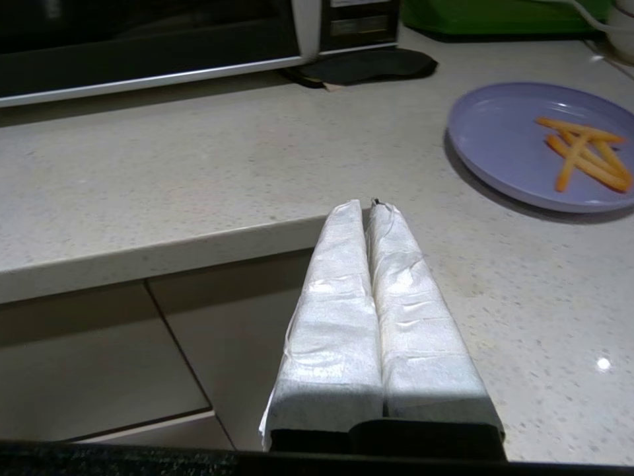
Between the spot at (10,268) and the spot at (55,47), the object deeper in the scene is the spot at (55,47).
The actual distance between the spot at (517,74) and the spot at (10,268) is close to 55.3 cm.
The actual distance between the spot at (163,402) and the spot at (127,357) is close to 12.4 cm.
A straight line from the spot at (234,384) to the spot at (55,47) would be 42.4 cm long.
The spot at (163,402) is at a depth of 53.6 cm.
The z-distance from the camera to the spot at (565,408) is 24.8 cm.
